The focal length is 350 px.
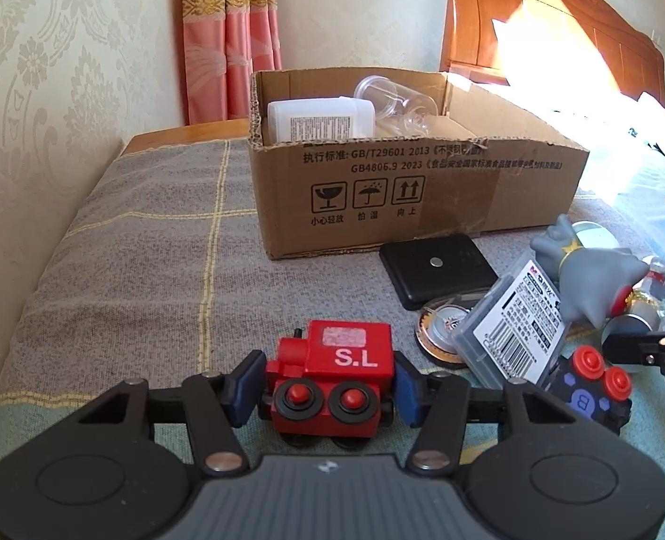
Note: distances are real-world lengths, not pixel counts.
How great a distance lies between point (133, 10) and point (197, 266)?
0.465 metres

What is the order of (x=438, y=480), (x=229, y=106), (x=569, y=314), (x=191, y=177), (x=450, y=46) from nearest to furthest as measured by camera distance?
(x=438, y=480) < (x=569, y=314) < (x=191, y=177) < (x=229, y=106) < (x=450, y=46)

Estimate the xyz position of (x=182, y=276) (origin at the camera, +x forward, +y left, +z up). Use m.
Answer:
(0.205, 0.093, -0.004)

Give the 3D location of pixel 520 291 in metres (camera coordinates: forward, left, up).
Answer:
(0.170, -0.101, -0.011)

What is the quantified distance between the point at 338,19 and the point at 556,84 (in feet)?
3.025

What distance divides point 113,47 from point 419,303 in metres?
0.467

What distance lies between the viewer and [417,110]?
12.77 inches

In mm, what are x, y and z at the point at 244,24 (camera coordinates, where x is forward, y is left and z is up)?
(646, 199, 566)

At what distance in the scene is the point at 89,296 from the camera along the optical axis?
7.08 inches

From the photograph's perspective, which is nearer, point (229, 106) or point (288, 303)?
point (288, 303)

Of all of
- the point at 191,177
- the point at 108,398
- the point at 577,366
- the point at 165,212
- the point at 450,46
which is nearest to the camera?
the point at 108,398

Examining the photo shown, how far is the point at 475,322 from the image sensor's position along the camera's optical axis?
15.0cm

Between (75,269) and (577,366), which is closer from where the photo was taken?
(577,366)

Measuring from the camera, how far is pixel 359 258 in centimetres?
22.4

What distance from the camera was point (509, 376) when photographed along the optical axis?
0.143 m

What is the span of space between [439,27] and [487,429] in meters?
1.563

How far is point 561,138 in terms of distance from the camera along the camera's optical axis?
0.238 meters

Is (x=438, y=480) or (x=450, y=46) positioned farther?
(x=450, y=46)

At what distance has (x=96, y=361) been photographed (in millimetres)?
154

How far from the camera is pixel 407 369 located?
0.121m

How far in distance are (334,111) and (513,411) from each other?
0.846ft

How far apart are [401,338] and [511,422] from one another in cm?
11.0

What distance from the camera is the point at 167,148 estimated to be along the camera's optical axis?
1.099 feet
